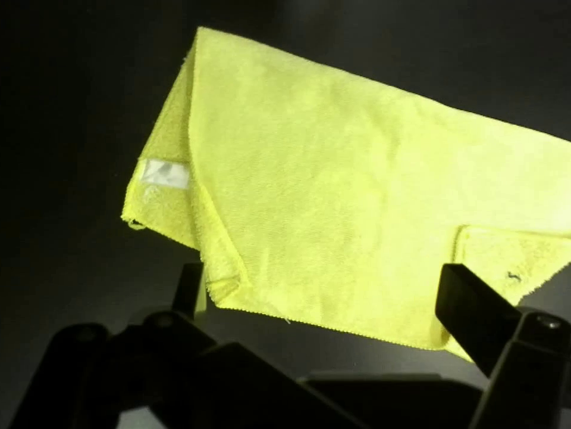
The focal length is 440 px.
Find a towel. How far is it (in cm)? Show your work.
Pixel: (346, 167)
Edges: (145, 145), (553, 275)
Span in pixels = √((553 - 145)² + (275 - 145)²) = 428 px
Actual span ≈ 33.0 cm
Distance from the camera = focal length · actual span / span in pixels = 440 · 33.0 / 428 = 33.9 cm
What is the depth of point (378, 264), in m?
0.33
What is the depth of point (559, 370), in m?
0.09
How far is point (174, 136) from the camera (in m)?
0.33
